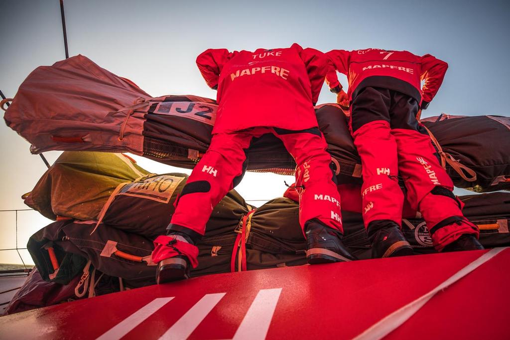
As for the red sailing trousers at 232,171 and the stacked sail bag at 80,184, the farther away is the stacked sail bag.
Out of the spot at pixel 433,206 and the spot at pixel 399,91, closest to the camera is the spot at pixel 433,206.
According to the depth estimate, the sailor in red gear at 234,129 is 1.88 metres from the camera.
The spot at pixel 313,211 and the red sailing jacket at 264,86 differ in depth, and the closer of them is the spot at pixel 313,211.
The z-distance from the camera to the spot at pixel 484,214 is 2.12 metres.
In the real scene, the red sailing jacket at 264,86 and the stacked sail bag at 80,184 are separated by 1.41 metres, point to point.
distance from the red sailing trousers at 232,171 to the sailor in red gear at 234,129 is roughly 0.24 metres
